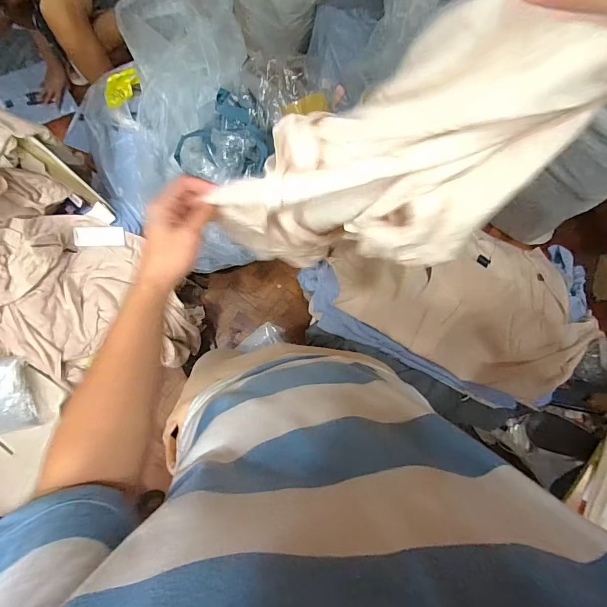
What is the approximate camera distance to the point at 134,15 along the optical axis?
0.793 meters

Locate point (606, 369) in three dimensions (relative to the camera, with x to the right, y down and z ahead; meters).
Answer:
(0.582, 0.127, 0.735)

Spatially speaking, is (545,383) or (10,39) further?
(10,39)

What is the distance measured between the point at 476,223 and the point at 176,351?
2.864 ft

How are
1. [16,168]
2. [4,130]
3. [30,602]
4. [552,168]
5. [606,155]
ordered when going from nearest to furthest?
[30,602] → [4,130] → [16,168] → [606,155] → [552,168]

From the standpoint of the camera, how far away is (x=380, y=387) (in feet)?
1.275

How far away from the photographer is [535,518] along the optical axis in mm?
225

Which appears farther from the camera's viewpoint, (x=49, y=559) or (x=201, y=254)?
(x=201, y=254)

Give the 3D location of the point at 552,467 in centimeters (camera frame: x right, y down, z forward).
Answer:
(78.8, 52.0, 120.6)

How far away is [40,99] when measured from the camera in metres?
1.312

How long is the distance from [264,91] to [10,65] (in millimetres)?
1149

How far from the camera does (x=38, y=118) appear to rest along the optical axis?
1278 mm

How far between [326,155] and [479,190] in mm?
120

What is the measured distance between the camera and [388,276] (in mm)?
788

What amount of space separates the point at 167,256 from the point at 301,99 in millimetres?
524

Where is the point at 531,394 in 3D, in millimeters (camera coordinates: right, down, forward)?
(479, 191, 800)

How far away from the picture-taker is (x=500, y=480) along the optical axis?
25.3 cm

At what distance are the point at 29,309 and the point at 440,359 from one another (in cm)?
94.5

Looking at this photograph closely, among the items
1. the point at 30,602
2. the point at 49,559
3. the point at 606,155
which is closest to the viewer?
the point at 30,602

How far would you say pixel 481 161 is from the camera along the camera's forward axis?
25.7cm

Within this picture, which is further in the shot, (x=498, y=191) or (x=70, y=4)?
(x=70, y=4)

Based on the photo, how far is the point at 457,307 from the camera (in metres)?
0.814

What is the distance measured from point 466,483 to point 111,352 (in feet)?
1.102
